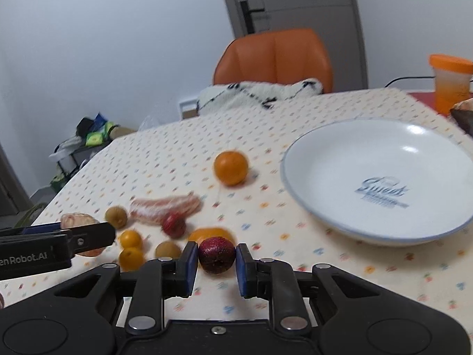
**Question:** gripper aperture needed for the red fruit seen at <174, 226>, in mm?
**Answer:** 23 mm

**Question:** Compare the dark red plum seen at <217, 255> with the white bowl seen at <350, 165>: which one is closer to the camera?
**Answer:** the dark red plum

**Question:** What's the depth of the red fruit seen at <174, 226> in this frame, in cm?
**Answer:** 23.9 cm

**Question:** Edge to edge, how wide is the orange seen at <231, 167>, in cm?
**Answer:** 4.1 cm

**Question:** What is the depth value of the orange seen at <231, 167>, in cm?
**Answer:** 28.6 cm

